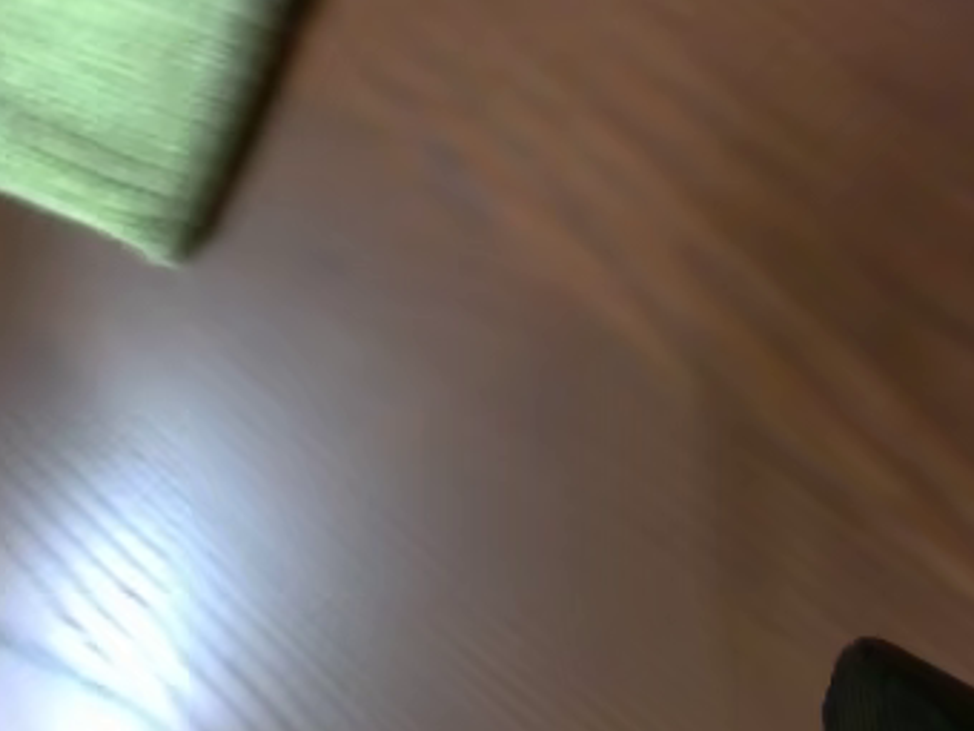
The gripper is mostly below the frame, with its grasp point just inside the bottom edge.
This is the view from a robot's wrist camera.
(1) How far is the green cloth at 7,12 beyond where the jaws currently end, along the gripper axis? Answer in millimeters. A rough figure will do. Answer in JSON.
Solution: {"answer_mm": 208}
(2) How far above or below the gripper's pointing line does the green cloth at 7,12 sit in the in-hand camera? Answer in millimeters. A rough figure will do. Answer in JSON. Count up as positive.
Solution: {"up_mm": 55}
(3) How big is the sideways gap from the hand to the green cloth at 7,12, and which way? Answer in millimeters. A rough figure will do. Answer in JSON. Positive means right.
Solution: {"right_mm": -102}
